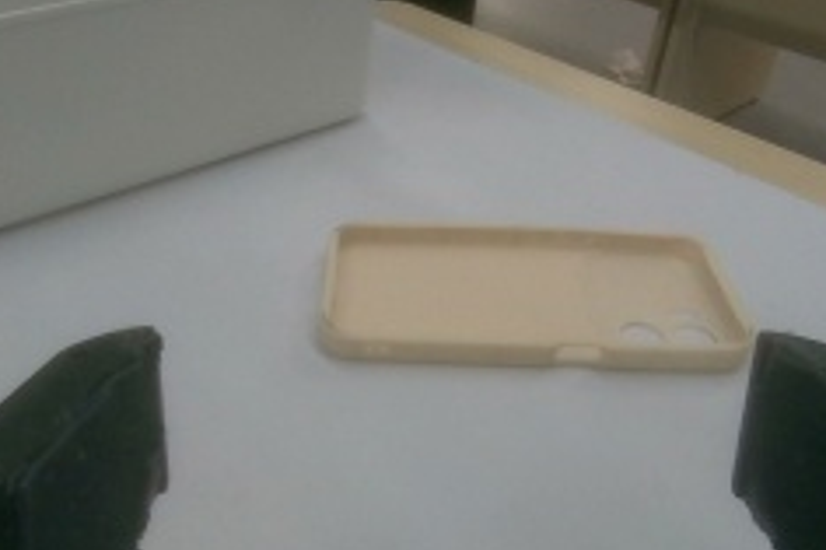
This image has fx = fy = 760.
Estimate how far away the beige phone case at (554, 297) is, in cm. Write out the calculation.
Real size ≈ 16.8 cm
Edge pixels: (327, 290), (736, 303)
Apparent size = √((736 - 327)² + (303 - 290)²) = 409 px
Distance from the camera = focal length × real size / apparent size = 760 × 16.8 / 409 = 31.2 cm
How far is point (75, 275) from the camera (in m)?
0.323
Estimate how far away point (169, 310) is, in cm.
30.8
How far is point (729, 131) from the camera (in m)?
0.498
